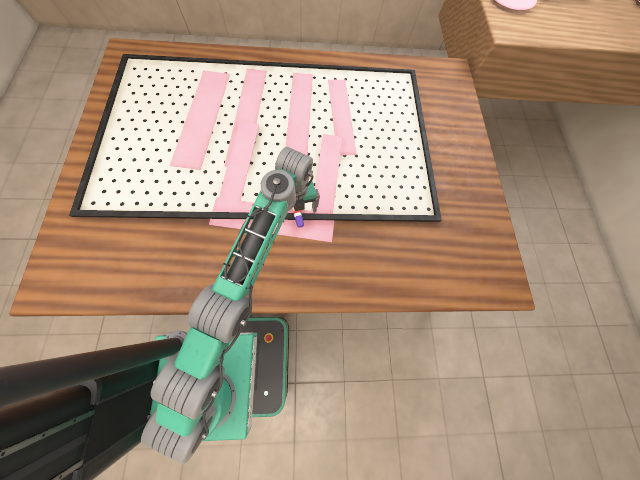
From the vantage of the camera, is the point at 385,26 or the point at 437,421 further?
the point at 385,26

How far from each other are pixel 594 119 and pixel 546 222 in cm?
95.2

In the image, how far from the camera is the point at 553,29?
3.905 ft

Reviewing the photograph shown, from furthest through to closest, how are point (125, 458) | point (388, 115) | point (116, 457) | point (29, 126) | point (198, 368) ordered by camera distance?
1. point (29, 126)
2. point (125, 458)
3. point (388, 115)
4. point (116, 457)
5. point (198, 368)

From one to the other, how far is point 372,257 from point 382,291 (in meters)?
0.135

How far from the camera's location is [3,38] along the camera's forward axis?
1.923m

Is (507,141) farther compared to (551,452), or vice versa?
(507,141)

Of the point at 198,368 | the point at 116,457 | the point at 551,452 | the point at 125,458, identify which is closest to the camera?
the point at 198,368

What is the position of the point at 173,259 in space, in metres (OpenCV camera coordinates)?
(-0.548, 0.073, 0.888)

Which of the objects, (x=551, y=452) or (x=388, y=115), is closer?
(x=388, y=115)

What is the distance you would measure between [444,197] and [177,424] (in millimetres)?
1156

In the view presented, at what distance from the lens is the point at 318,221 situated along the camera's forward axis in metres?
0.964

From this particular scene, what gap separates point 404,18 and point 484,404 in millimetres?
3115

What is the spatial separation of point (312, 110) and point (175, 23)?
7.020 feet

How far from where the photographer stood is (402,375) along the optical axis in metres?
1.490

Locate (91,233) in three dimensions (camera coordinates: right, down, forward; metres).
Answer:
(-0.865, -0.025, 0.898)

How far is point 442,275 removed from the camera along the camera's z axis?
3.067 feet

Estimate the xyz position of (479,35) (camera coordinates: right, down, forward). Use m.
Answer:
(0.831, -1.066, 1.237)

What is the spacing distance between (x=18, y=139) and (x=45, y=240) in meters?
1.771

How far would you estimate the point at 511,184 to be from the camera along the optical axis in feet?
6.483

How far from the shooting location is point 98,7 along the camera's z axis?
6.733 ft

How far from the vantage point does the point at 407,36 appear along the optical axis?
229.4cm

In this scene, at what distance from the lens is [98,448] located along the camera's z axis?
0.535 m
